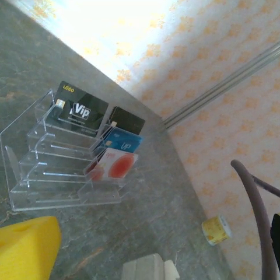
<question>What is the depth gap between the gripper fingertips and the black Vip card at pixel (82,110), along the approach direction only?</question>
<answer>Approx. 0.217 metres.</answer>
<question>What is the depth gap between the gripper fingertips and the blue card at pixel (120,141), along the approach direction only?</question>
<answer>Approx. 0.262 metres.</answer>
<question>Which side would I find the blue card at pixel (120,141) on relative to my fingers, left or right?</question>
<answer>Left.</answer>
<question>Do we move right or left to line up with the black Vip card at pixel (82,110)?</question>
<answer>Left.</answer>
